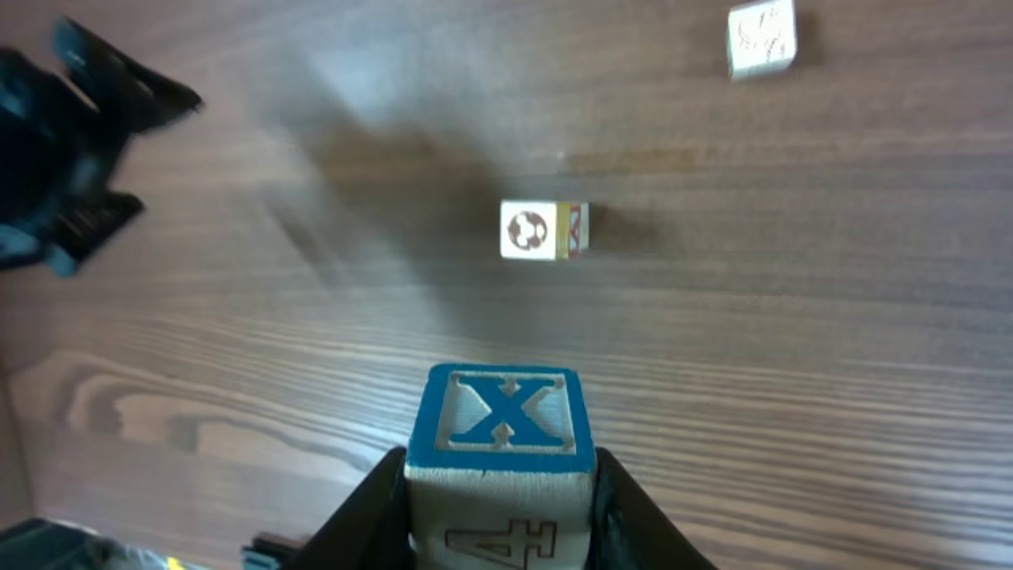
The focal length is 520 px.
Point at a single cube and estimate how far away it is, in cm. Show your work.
Location: (762, 37)
Opposite edges: (727, 40), (796, 40)
Size in the image = 796 - 727 = 69 px
Real size ≈ 3.4 cm
Depth = focal length * real size / size in the image = 520 * 3.4 / 69 = 25.6 cm
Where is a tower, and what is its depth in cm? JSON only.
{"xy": [543, 227], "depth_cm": 26.6}
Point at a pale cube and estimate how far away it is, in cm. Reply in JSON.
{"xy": [505, 426], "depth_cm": 8.5}
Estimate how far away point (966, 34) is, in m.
0.262
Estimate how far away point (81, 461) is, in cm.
61.2
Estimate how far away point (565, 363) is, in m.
0.371
